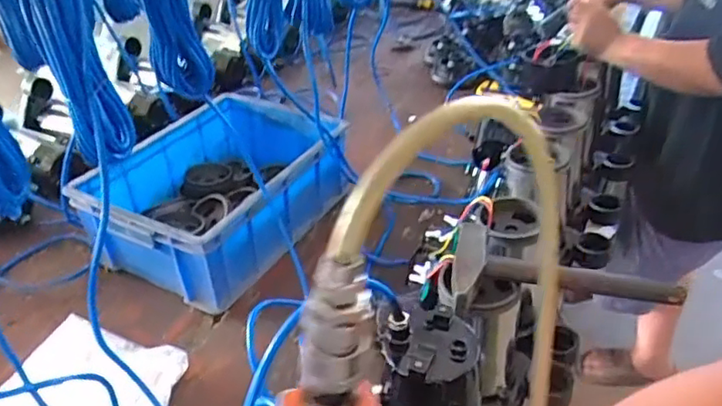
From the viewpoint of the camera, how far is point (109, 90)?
0.58 meters

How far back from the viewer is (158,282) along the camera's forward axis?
38.33 inches

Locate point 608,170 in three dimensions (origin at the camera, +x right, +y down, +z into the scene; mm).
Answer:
(481, -62, 1156)

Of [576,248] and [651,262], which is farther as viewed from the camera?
[651,262]

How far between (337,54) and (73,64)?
1173 millimetres

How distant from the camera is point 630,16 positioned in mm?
1914

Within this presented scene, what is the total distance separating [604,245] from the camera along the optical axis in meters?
0.96

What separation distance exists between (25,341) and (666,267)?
1.22 m

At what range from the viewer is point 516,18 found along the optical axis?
1798 millimetres

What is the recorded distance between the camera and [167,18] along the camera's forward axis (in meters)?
0.67

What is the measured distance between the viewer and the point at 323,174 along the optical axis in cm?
105.6

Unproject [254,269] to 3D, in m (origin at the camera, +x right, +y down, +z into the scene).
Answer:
(-0.165, 0.103, 0.922)

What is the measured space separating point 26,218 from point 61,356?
450 mm

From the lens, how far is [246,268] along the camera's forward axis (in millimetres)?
917

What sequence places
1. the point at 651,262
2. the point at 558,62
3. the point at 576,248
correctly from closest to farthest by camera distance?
the point at 576,248 → the point at 558,62 → the point at 651,262

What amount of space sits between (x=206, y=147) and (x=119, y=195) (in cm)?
22.9

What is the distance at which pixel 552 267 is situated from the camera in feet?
2.12

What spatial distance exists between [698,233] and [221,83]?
4.068 ft

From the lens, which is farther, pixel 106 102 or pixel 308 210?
pixel 308 210

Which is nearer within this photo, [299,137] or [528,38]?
[299,137]

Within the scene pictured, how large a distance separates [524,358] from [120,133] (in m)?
0.55

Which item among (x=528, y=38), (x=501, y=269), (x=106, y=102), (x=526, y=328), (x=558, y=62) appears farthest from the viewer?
(x=528, y=38)

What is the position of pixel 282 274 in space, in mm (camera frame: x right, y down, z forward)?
(-124, 113, 942)
